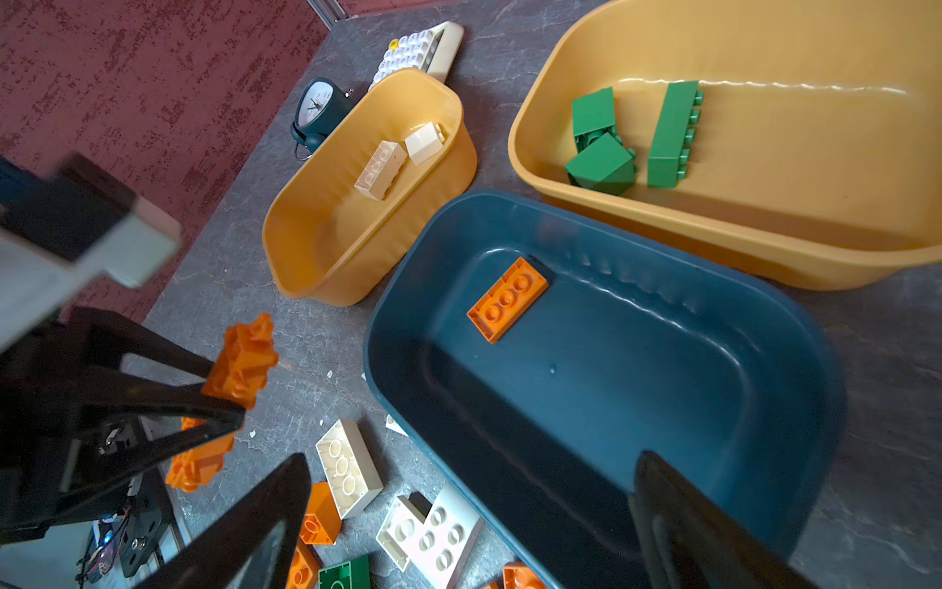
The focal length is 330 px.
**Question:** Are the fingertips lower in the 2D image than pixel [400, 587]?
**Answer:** No.

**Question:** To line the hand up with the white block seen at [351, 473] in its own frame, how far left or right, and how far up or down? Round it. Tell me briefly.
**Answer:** Move 9 cm left and 16 cm down.

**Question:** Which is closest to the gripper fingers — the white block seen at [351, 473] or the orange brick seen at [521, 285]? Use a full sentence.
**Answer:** Between the white block seen at [351, 473] and the orange brick seen at [521, 285], the end effector is closest to the orange brick.

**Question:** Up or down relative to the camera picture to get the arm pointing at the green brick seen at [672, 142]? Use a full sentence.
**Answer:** As shown by the wrist cam, the gripper reaches the green brick seen at [672, 142] in aim by moving up.

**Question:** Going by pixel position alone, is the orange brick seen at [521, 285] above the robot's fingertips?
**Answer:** Yes.

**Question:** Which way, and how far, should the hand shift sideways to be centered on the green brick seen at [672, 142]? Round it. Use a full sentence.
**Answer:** The sideways correction needed to align the end effector with the green brick seen at [672, 142] is 14 cm right.

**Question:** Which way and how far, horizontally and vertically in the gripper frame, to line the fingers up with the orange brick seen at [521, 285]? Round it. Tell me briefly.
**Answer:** Shift 4 cm right and 3 cm down.

